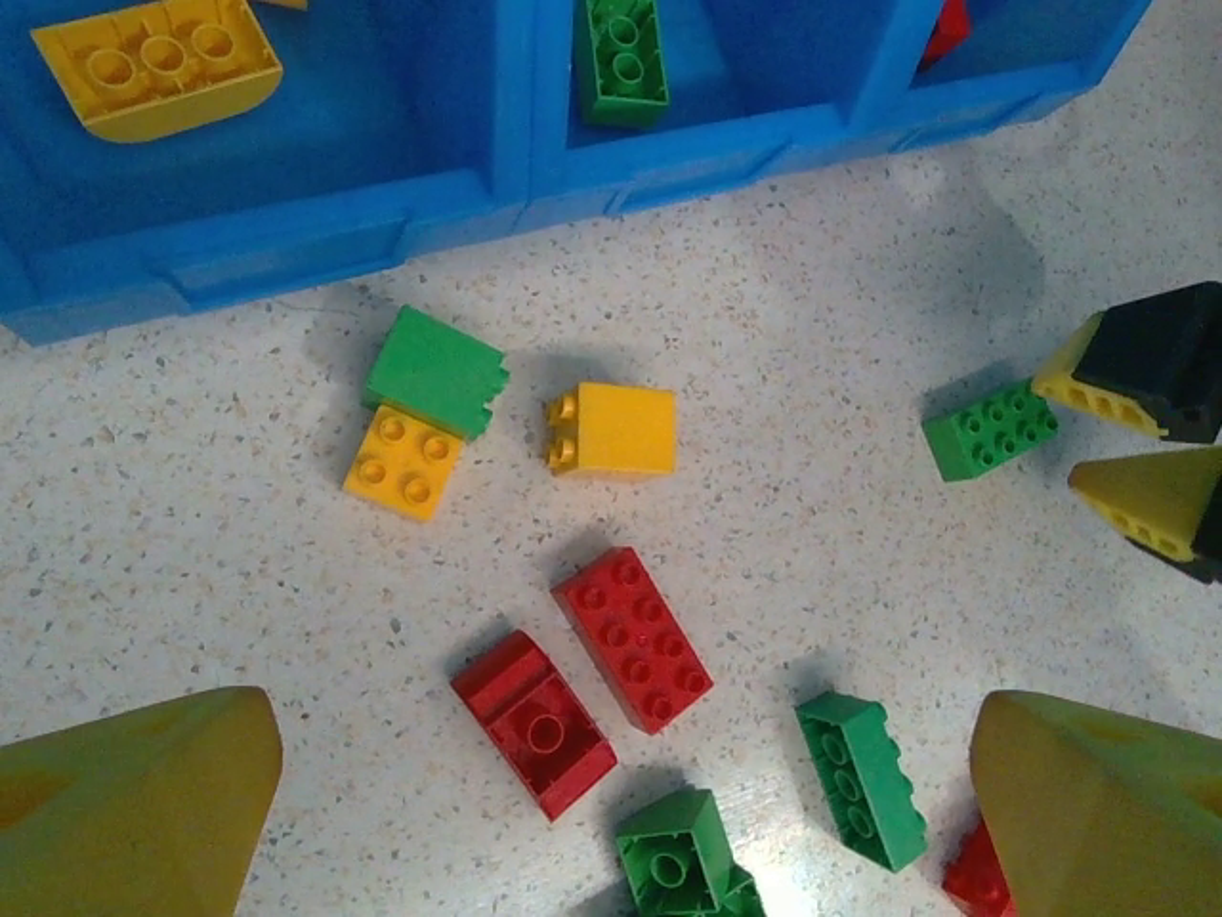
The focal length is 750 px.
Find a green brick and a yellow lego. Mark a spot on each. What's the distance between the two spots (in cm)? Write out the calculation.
Green brick: at (974, 440), depth ≈ 34.9 cm
Yellow lego: at (149, 71), depth ≈ 23.7 cm
Gap in the image plane ≈ 34.1 cm
Depth gap = 34.9 - 23.7 = 11.2 cm
Distance = sqrt(gap in the image plane^2 + depth gap^2) = sqrt(34.1^2 + 11.2^2) = 35.9 cm
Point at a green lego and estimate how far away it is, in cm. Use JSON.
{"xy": [854, 753], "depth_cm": 28.9}
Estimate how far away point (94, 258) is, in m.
0.197
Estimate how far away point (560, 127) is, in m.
0.227
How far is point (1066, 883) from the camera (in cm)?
7.5
